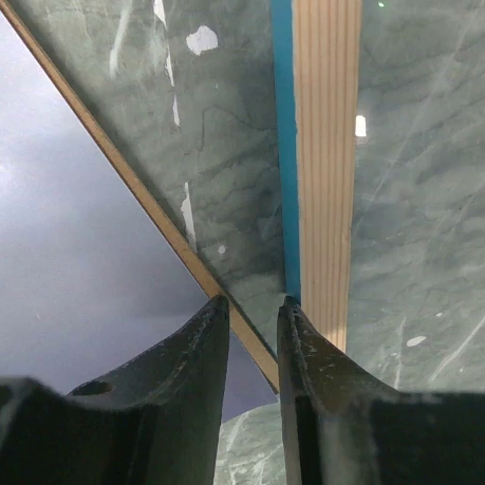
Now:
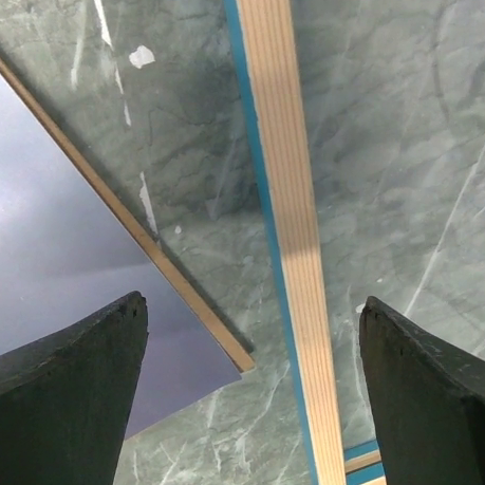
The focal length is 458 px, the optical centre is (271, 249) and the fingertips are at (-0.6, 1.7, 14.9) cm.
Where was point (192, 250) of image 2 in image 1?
[235, 273]
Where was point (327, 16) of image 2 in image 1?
[442, 5]
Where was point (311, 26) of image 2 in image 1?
[419, 17]
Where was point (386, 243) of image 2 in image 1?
[454, 276]
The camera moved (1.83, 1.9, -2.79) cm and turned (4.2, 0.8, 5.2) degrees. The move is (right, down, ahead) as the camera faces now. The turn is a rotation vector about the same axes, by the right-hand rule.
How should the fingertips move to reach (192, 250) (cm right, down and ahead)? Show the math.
Same point in image 1: (235, 273)
Lens distortion: small
Without the rotation = (235, 273) rotated by (-4.2, -0.8, -5.2) degrees = (232, 310)
Parallax in y = 310 − 250 = 60 px
Pixels from centre = 310 − 249 = 61 px
Depth = (focal length × move down − pixels from centre × move ahead) / parallax = (458 × 1.9 − 61 × (-2.79)) / 60 = (870.2 − (-170.19)) / 60 = 1040.39 / 60 = 17.3 cm
Right of the camera = (x − centre x) × depth / focal length = (192 − 271) × 17.3 / 458 = -3.0 cm
Down from the camera = (y − centre y) × depth / focal length = (250 − 249) × 17.3 / 458 = 0.0 cm
Offset = (right, down, depth) − fingertips = (-3.0, 0.0, 17.3) − (-0.6, 1.7, 14.9) = (-2.4, -1.7, 2.4) cm
Is that point where the fingertips would close? no
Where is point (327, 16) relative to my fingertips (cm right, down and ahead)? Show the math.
Same point in image 1: (442, 5)
Lens distortion: small
Without the rotation = (442, 5) rotated by (-4.2, -0.8, -5.2) degrees = (408, 34)
Parallax in x = 408 − 327 = 81 px
Pixels from centre = 408 − 271 = 137 px
Depth = (focal length × move right − pixels from centre × move ahead) / parallax = (458 × 1.83 − 137 × (-2.79)) / 81 = (838.14 − (-382.23)) / 81 = 1220.37 / 81 = 15.1 cm
Right of the camera = (x − centre x) × depth / focal length = (327 − 271) × 15.1 / 458 = 1.8 cm
Down from the camera = (y − centre y) × depth / focal length = (16 − 249) × 15.1 / 458 = -7.7 cm
Offset = (right, down, depth) − fingertips = (1.8, -7.7, 15.1) − (-0.6, 1.7, 14.9) = (2.4, -9.4, 0.2) cm
Is that point where the fingertips would close? no
